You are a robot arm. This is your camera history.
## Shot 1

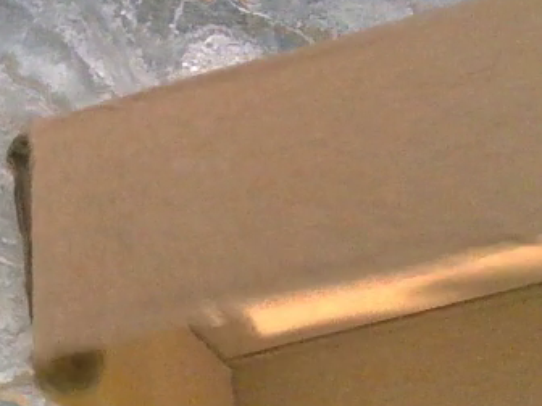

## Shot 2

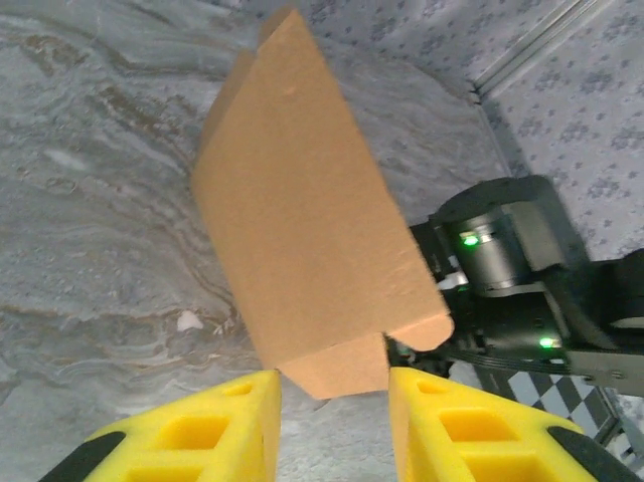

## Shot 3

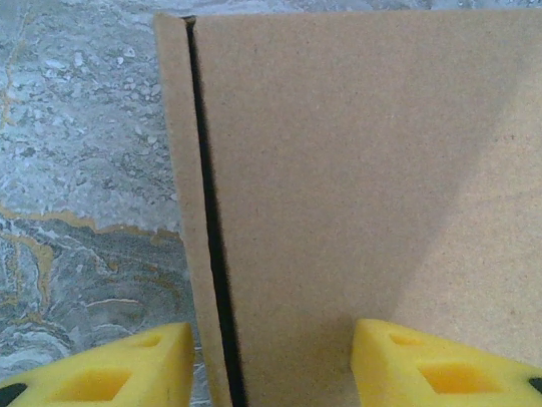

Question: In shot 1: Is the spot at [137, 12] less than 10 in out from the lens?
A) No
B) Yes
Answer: B)

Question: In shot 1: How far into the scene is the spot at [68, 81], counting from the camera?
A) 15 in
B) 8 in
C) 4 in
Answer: B)

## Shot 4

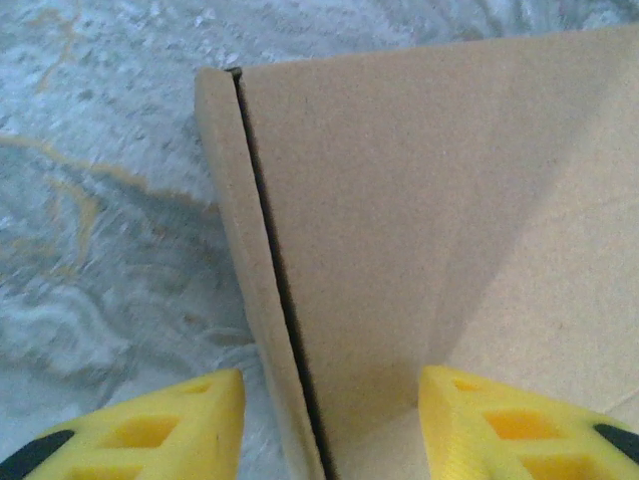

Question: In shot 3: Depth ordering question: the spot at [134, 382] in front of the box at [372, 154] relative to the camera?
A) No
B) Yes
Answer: B)

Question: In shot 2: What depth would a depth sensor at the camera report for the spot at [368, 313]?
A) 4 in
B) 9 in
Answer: B)

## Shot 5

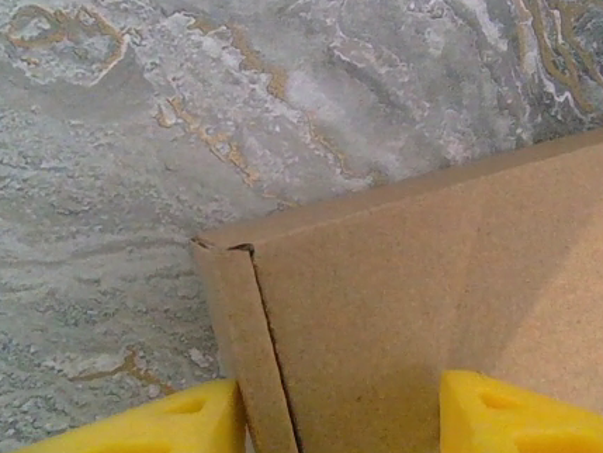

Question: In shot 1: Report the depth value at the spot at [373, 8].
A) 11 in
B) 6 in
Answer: A)

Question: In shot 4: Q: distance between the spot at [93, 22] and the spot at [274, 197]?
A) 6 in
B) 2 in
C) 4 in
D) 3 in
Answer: D)

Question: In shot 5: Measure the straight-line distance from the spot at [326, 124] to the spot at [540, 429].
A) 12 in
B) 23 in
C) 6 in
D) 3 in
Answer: D)

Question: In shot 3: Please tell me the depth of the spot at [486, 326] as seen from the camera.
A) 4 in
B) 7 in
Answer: A)

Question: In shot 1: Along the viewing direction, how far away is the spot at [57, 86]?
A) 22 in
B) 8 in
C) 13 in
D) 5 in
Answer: B)

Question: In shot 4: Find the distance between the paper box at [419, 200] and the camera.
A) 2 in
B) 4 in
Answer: B)

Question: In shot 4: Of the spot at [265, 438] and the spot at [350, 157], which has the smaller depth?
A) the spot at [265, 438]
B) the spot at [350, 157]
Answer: B)

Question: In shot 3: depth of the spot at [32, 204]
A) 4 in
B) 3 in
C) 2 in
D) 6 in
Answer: A)

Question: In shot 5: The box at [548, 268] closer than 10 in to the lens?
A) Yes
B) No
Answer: A)

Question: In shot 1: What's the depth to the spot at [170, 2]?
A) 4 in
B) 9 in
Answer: B)

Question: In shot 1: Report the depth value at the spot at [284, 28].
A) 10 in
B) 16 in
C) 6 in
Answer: A)

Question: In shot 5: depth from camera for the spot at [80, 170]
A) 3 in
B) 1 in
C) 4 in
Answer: C)

